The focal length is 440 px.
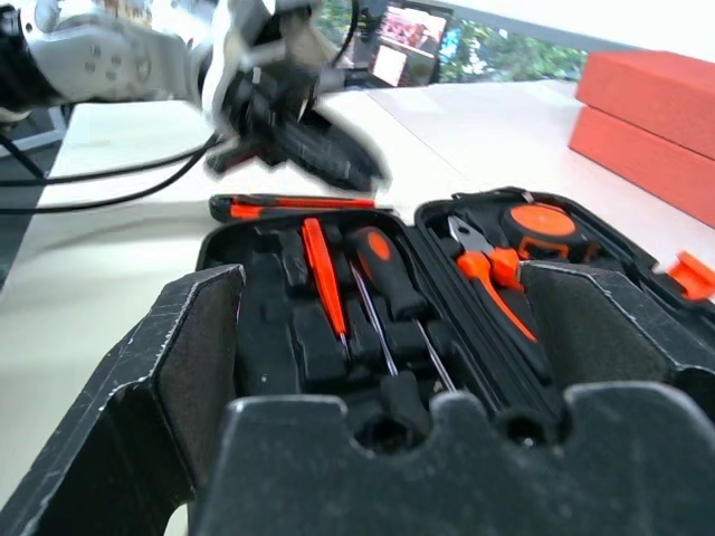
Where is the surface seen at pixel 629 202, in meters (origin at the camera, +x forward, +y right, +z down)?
(0.456, 0.288, -0.067)

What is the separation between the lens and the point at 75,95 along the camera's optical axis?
27.9 cm

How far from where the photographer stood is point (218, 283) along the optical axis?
87mm

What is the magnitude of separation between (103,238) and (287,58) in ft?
0.638

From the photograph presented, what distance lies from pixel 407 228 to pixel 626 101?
308 millimetres

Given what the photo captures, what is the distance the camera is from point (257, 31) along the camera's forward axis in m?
0.238

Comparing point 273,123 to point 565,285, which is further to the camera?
point 273,123

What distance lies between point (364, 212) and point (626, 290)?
0.259 metres

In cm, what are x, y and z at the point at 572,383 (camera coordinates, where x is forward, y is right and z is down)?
(8.1, 4.0, 2.1)

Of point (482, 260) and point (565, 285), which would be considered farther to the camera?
point (482, 260)

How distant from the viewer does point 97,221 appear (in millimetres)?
345

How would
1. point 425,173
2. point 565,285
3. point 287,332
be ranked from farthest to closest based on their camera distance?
1. point 425,173
2. point 287,332
3. point 565,285

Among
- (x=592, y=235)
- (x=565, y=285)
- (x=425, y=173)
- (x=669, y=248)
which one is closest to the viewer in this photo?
(x=565, y=285)

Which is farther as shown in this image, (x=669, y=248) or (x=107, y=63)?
(x=669, y=248)

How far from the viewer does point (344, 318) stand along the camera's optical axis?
252 millimetres

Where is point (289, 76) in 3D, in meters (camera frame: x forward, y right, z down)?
(0.252, -0.035, -0.109)

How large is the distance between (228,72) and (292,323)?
0.144 metres

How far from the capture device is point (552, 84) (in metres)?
0.840

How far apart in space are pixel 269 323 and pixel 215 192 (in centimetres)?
19.0

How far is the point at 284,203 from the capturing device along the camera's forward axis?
357 mm

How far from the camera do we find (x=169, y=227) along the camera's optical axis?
0.349m

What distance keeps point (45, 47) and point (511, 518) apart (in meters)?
0.325

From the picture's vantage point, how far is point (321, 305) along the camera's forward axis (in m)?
0.264
